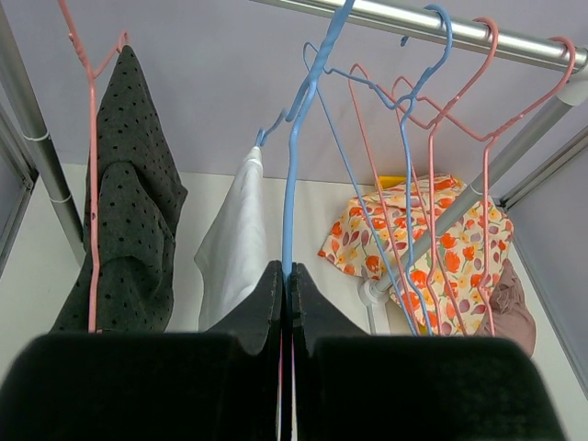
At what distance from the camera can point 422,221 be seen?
0.72 metres

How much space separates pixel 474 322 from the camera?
650 millimetres

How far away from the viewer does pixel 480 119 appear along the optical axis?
2.453ft

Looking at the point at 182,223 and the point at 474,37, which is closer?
the point at 474,37

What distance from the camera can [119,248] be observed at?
1.117ft

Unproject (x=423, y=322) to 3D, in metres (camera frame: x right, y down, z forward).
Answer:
(0.225, 0.175, 0.628)

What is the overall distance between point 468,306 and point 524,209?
0.48 metres

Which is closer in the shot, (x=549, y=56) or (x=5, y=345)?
(x=549, y=56)

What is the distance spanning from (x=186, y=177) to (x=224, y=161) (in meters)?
0.09

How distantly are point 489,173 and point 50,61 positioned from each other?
0.65 metres

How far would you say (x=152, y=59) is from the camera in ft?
1.85

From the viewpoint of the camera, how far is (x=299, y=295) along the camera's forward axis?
0.10m

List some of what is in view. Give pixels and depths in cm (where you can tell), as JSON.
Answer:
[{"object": "dark dotted garment", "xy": [129, 211], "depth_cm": 35.5}, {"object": "blue hanger", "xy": [292, 175]}, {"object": "skirt", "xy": [234, 243]}]

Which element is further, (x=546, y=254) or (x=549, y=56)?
(x=546, y=254)

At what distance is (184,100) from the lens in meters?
0.64

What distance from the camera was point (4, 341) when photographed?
550 millimetres

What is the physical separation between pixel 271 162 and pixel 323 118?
16.3 cm

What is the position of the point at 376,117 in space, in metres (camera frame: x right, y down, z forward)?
(0.161, -0.213, 0.714)
